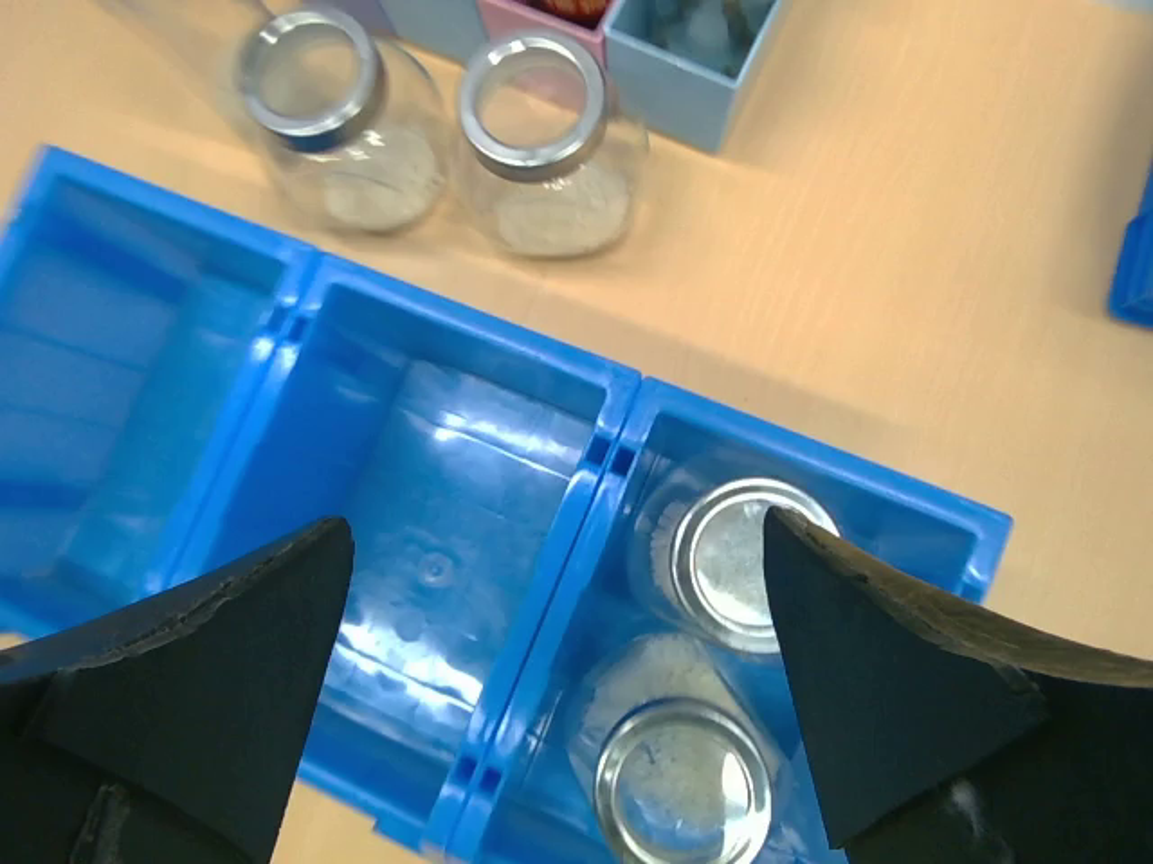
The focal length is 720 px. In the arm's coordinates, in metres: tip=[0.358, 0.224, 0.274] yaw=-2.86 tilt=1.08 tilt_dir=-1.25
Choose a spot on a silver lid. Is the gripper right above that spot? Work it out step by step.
Silver lid: at (681, 792)
Where the gripper would land: (597, 553)
Gap right in the image ~ 0.030 m
Gap up in the image ~ -0.091 m
Image right, in the arm's axes = (cos(yaw), sin(yaw)) = (cos(-2.86), sin(-2.86)) = (-0.961, -0.278)
Image up, in the arm's axes = (-sin(yaw), cos(yaw)) = (0.278, -0.961)
Move = gap right * image right + gap up * image up = 0.030 * (-0.961, -0.278) + (-0.091) * (0.278, -0.961) = (-0.054, 0.079) m
Target = tip + move = (0.358, 0.224) + (-0.054, 0.079) = (0.304, 0.303) m
Length of the move = sqrt((-0.054)**2 + 0.079**2) = 0.096 m
Lined up (within 0.02 m)? 0.096 >= 0.02, so no
